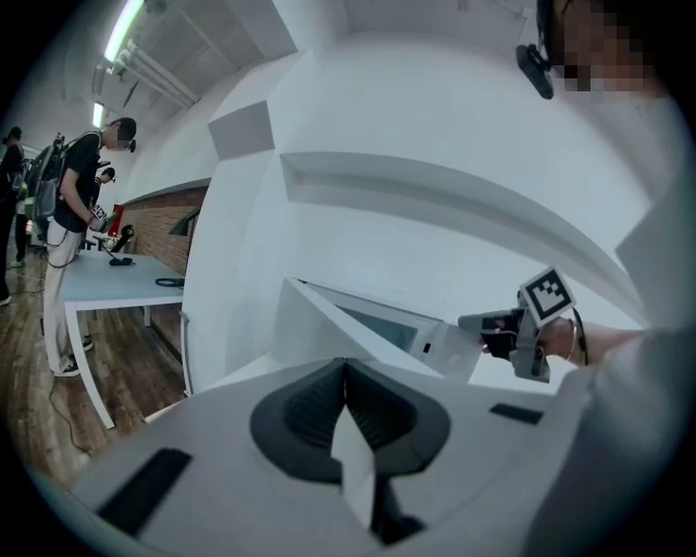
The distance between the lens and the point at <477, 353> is 0.256 m.
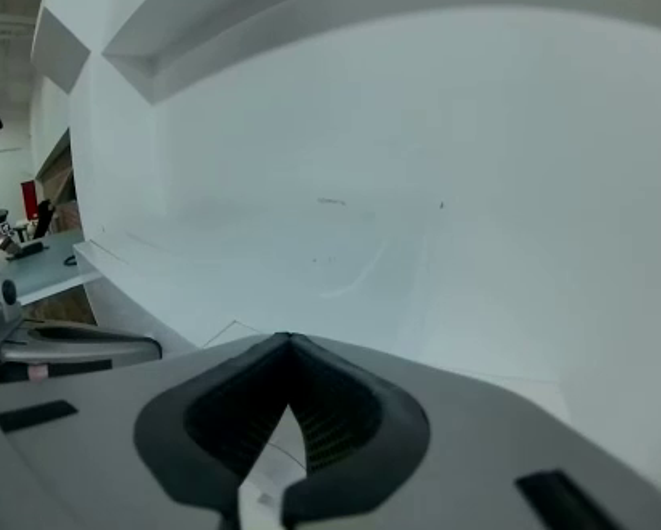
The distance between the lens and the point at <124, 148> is 0.474 m.
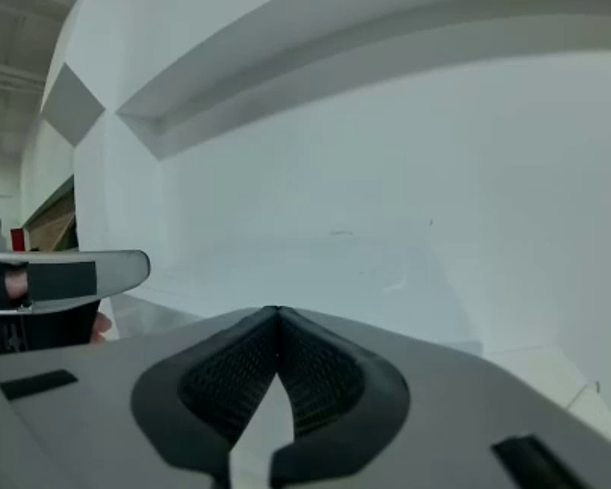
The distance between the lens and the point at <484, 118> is 0.318 m.
